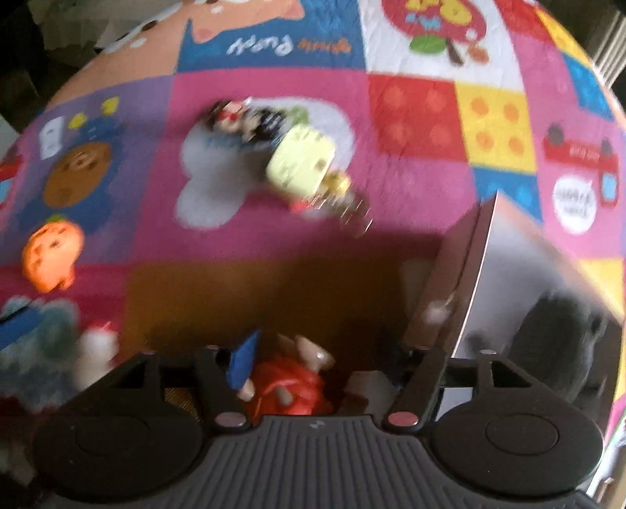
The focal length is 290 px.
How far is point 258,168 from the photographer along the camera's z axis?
21.8 cm

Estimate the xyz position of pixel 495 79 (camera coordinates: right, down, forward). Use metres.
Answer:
(0.202, -0.209, 0.236)

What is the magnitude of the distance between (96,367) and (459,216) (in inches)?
11.67

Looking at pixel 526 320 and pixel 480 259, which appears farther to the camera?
pixel 526 320

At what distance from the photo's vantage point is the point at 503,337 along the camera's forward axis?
16.2 cm

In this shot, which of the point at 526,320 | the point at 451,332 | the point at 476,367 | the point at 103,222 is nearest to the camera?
the point at 476,367

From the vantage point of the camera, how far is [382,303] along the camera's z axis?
0.639 ft

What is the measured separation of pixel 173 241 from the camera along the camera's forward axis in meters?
0.188

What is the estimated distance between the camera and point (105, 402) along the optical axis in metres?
0.052

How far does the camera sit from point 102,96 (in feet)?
0.676

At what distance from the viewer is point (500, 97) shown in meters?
0.240

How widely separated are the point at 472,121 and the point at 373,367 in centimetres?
26.0

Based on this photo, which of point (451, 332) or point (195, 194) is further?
point (195, 194)

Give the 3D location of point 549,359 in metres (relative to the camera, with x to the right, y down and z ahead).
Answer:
(0.156, 0.065, 0.142)

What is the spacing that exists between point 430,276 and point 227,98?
0.769 ft

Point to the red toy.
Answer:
(291, 389)

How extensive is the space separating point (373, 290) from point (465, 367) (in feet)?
0.396

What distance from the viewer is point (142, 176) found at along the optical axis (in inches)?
7.94
